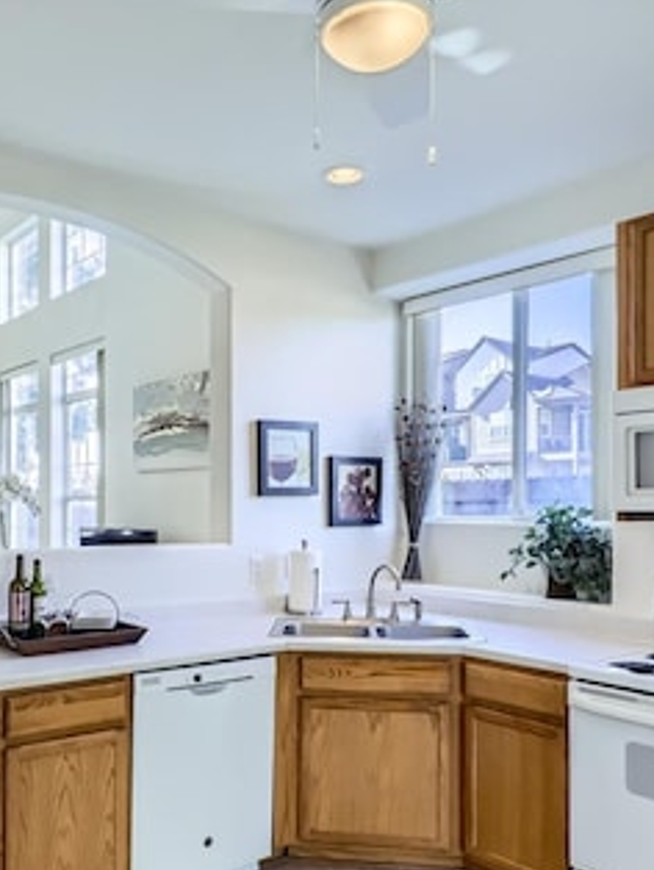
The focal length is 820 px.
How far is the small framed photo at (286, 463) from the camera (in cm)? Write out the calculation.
Edges: (286, 420), (286, 496)
Real size: about 35.4 cm
Apparent size = 496 - 420 = 76 px
Distance = focal length * real size / apparent size = 820 * 35.4 / 76 = 381.9 cm
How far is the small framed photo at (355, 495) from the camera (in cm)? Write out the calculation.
Edges: (356, 456), (356, 527)
Real size: about 35.1 cm
Apparent size = 527 - 456 = 71 px
Distance = focal length * real size / apparent size = 820 * 35.1 / 71 = 405.4 cm
